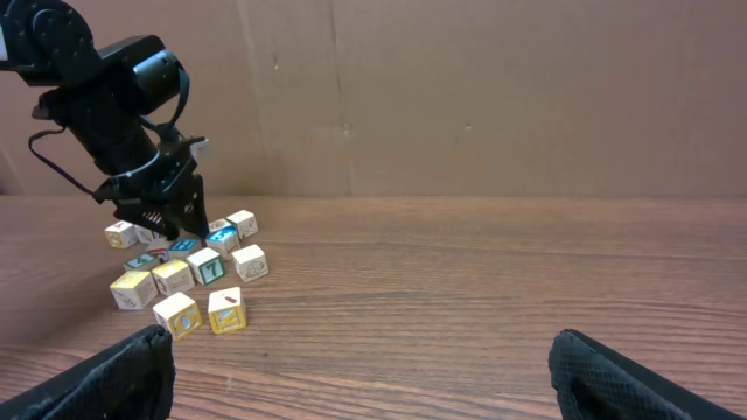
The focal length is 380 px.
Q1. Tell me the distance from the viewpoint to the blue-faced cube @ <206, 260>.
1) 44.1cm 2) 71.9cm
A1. 1)

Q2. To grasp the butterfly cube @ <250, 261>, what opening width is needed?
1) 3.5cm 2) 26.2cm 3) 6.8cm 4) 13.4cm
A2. 1)

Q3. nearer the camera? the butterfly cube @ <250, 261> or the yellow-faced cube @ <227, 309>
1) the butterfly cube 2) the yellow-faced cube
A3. 2)

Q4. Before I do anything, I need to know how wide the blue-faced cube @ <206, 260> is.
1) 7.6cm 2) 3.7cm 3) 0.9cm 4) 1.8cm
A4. 2)

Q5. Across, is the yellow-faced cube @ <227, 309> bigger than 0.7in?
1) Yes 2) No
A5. 1)

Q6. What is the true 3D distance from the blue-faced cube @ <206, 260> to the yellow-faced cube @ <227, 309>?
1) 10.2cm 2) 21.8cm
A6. 1)

